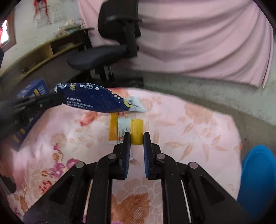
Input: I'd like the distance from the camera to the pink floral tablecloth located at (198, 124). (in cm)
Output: 16.0
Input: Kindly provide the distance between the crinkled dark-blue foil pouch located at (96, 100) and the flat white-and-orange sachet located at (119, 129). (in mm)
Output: 61
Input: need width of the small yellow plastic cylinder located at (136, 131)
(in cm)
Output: 1.5
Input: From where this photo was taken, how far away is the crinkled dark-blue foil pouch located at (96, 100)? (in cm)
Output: 14.0
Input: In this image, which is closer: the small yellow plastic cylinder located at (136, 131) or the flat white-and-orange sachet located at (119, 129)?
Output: small yellow plastic cylinder
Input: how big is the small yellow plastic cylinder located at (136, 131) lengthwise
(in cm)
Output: 3.0
